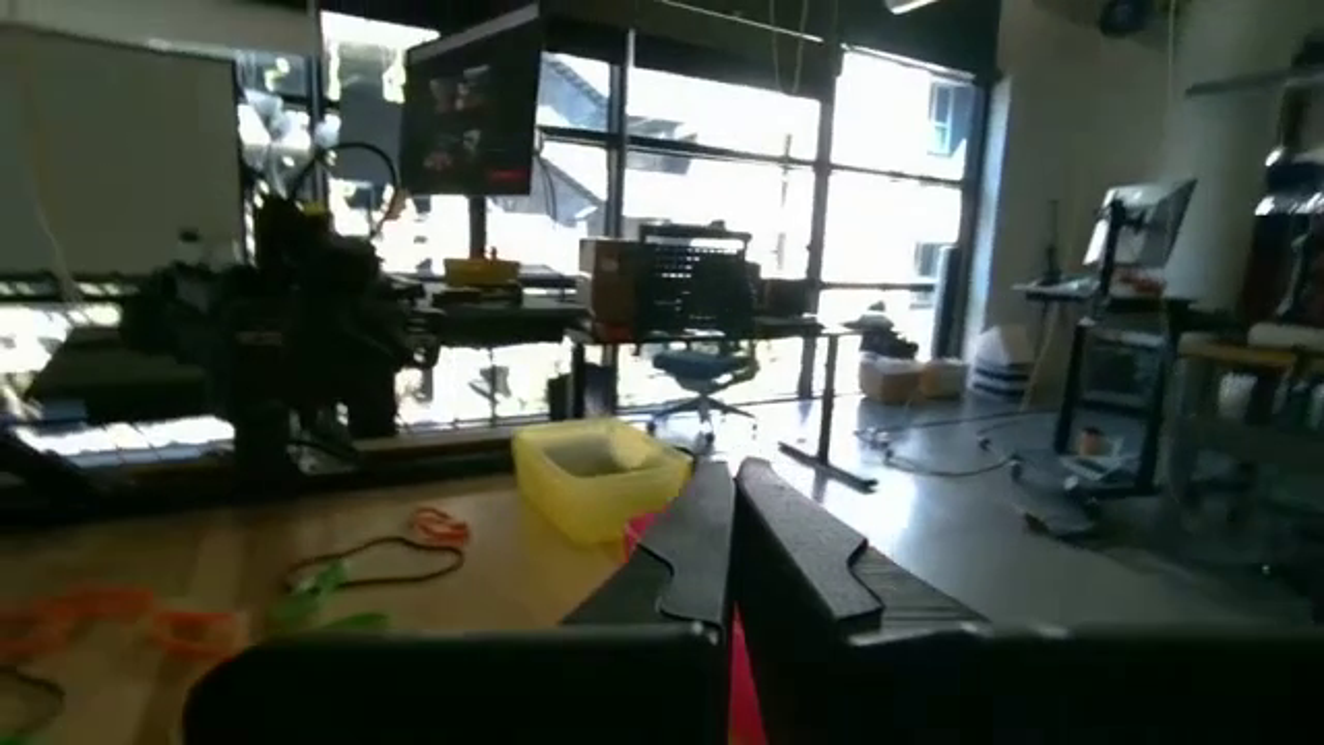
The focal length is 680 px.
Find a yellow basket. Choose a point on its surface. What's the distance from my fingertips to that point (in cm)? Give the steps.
Where the fingertips would meet: at (741, 488), depth ≈ 10.9 cm
Yellow basket: at (470, 272), depth ≈ 139.9 cm
Ahead = object depth − fingertip depth = 139.9 − 10.9 = 129.0 cm
Right of the fingertips ≈ -43.6 cm
Down from the fingertips ≈ -22.8 cm
Distance = √(ahead² + right² + down²) = √(129.0² + (-43.6)² + (-22.8)²) = 138.1 cm
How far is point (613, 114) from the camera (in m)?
3.675
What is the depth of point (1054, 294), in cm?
313.9
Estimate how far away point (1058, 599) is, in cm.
222.2
